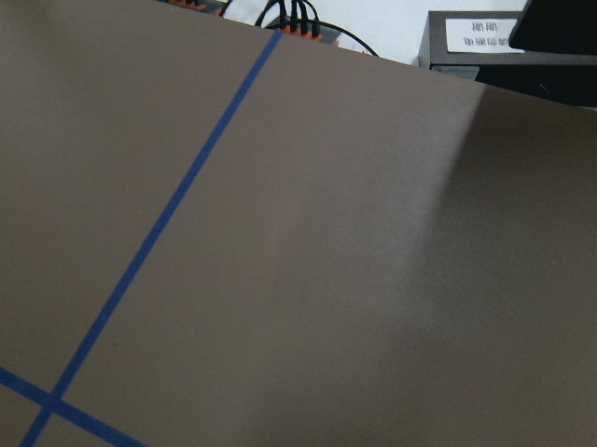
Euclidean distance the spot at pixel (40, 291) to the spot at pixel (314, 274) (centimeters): 23.3
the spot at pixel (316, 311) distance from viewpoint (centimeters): 33.5
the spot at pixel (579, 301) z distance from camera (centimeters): 31.9
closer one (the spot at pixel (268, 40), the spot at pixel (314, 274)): spot at pixel (314, 274)
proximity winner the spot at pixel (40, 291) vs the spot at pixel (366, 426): spot at pixel (366, 426)
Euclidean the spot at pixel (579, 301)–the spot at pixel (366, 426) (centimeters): 18.3
